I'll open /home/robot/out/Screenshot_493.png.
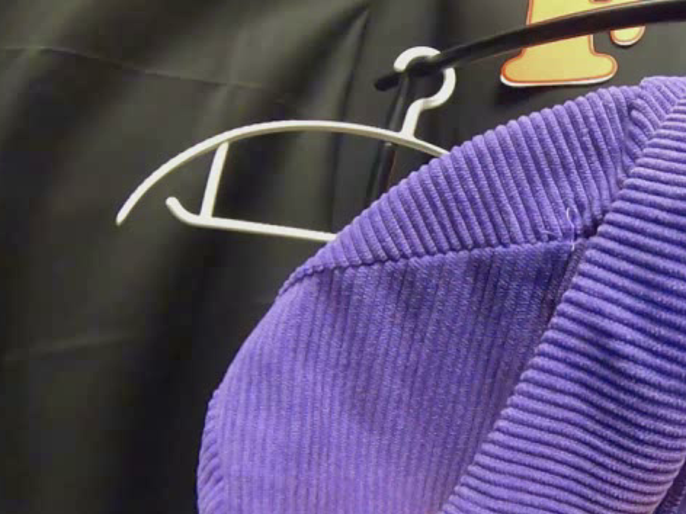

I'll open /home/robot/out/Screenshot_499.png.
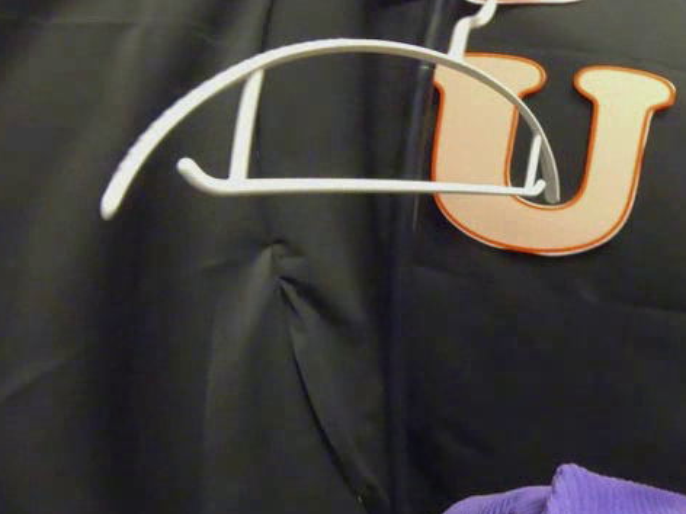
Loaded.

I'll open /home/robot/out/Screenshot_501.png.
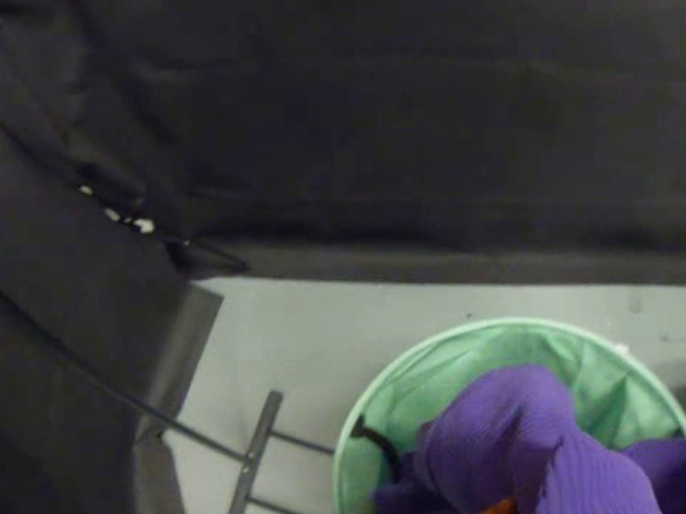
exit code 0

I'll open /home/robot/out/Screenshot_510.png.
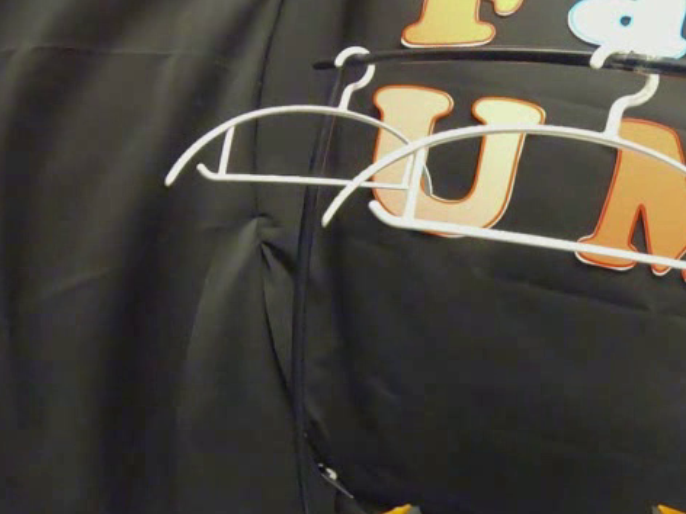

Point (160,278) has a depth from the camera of 0.827 metres.
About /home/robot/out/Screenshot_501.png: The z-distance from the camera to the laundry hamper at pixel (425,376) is 0.476 metres.
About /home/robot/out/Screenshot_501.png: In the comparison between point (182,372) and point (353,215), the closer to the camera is point (353,215).
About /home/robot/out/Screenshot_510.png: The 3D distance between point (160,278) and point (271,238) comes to 0.261 metres.
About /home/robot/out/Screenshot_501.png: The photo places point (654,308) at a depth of 0.980 metres.
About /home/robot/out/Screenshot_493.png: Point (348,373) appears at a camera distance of 0.118 metres.
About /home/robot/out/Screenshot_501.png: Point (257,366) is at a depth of 0.962 metres.
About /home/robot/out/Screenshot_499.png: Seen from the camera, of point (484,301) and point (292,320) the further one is point (292,320).
